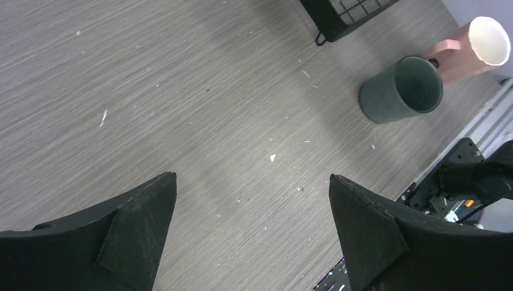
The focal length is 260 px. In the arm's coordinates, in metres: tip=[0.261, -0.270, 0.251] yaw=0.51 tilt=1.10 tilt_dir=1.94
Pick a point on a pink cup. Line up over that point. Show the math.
Pink cup: pixel (474, 51)
Spot straight below the gripper: (211, 193)
Error right in the picture ≈ 0.371 m
Error up in the picture ≈ 0.206 m
Picture right, in the arm's axes = (cos(yaw), sin(yaw)) = (cos(0.51), sin(0.51)) = (0.873, 0.488)
Picture up, in the arm's axes = (-sin(yaw), cos(yaw)) = (-0.488, 0.873)
Move = error right · picture right + error up · picture up = 0.371 · (0.873, 0.488) + 0.206 · (-0.488, 0.873) = (0.223, 0.361) m
New position = tip + move = (0.261, -0.270) + (0.223, 0.361) = (0.484, 0.091) m
Distance to move = √(0.223² + 0.361²) = 0.424 m
Lined up before the move (within 0.02 m)? 0.424 ≥ 0.02, so no
